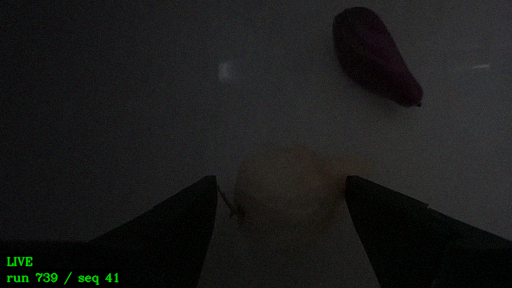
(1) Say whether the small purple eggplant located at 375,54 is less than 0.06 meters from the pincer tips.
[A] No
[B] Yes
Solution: A
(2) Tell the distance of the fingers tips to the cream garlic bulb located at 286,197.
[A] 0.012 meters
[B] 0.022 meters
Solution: A
